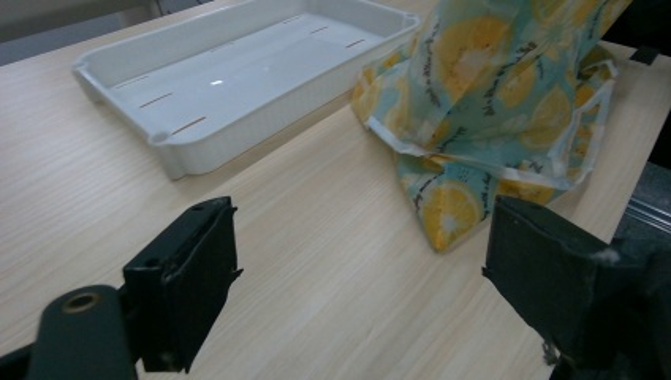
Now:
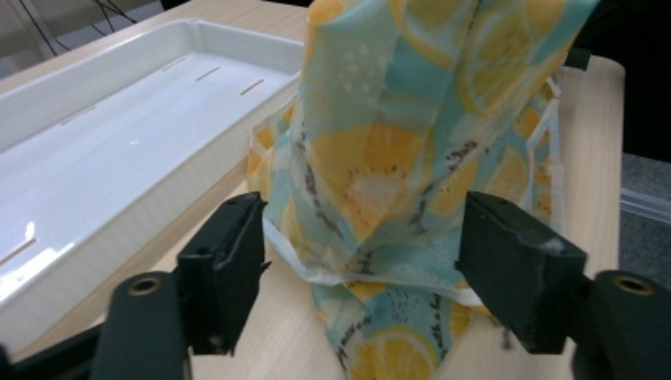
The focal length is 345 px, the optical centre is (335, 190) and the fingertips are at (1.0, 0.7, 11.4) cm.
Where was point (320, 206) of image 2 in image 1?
[430, 84]
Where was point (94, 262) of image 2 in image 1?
[243, 135]
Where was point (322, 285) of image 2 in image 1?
[410, 157]
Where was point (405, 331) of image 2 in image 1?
[464, 188]
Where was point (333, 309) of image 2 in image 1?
[413, 178]
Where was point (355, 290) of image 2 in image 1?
[434, 158]
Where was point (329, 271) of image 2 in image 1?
[418, 146]
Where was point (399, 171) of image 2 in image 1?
[489, 47]
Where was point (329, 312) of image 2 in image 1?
[411, 179]
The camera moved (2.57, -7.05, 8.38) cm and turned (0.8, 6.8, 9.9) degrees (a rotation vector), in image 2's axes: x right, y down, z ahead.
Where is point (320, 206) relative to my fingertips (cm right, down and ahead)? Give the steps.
Match in image 1: (430, 84)
Lens distortion: small
With the camera's turn undone = (430, 84) rotated by (-0.8, -6.8, -9.9) degrees = (369, 81)
Shift in y = 81 - 206 = -125 px
Pixels from centre = 81 - 190 = -109 px
Depth = (focal length · move down - pixels from centre · move ahead) / shift = (345 · (-7.05) - (-109) · 8.38) / (-125) = (-2432.25 - (-913.42)) / (-125) = -1518.83 / (-125) = 12.2 cm
Right of the camera = (x - centre x) · depth / focal length = (320 - 335) · 12.2 / 345 = -0.5 cm
Down from the camera = (y - centre y) · depth / focal length = (206 - 190) · 12.2 / 345 = 0.6 cm
Offset = (right, down, depth) - fingertips = (-0.5, 0.6, 12.2) - (1.0, 0.7, 11.4) = (-1.5, -0.1, 0.8) cm
Between the fingers? maybe
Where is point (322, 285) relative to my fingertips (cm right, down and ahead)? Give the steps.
Match in image 1: (410, 157)
Lens distortion: small
With the camera's turn undone = (410, 157) rotated by (-0.8, -6.8, -9.9) degrees = (362, 154)
Shift in y = 154 - 285 = -131 px
Pixels from centre = 154 - 190 = -36 px
Depth = (focal length · move down - pixels from centre · move ahead) / shift = (345 · (-7.05) - (-36) · 8.38) / (-131) = (-2432.25 - (-301.68)) / (-131) = -2130.57 / (-131) = 16.3 cm
Right of the camera = (x - centre x) · depth / focal length = (322 - 335) · 16.3 / 345 = -0.6 cm
Down from the camera = (y - centre y) · depth / focal length = (285 - 190) · 16.3 / 345 = 4.5 cm
Offset = (right, down, depth) - fingertips = (-0.6, 4.5, 16.3) - (1.0, 0.7, 11.4) = (-1.6, 3.8, 4.9) cm
Between the fingers? no
